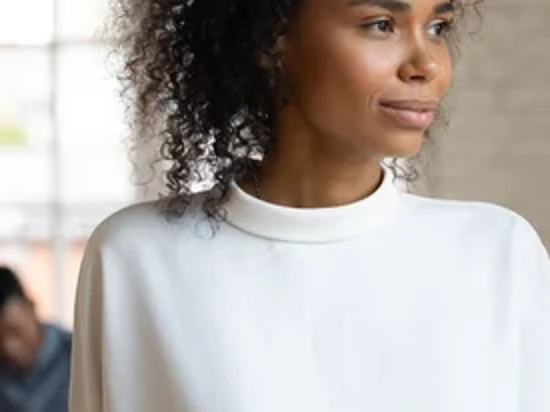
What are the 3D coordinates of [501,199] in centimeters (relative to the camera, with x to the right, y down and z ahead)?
(72, -2, 583)

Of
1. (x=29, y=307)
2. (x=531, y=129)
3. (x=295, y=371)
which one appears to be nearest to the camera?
(x=295, y=371)

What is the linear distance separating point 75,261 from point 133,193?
31 cm

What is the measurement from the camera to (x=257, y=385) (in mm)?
1302

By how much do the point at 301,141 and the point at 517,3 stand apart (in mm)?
4508

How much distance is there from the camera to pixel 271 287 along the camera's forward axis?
4.37 feet

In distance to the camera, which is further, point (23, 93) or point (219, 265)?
point (23, 93)

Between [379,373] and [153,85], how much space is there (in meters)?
0.31

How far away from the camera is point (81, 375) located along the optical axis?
4.52 ft

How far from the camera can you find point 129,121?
1.56 metres

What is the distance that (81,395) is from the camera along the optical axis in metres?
1.38

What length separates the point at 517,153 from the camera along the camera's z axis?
581cm

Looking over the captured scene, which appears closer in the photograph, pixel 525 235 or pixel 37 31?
pixel 525 235

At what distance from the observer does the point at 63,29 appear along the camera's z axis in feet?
20.1

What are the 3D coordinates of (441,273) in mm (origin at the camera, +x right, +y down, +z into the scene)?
(124, 50, 1352)

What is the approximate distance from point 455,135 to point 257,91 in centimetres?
447

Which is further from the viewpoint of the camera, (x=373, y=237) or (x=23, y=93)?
(x=23, y=93)

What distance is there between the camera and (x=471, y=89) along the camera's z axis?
5799mm

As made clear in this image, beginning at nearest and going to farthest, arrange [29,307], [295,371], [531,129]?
[295,371]
[29,307]
[531,129]

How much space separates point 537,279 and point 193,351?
0.88 feet

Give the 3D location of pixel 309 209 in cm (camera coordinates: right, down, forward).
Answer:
(3, 0, 136)

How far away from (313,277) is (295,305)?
0.03m

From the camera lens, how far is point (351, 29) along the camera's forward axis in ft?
4.34
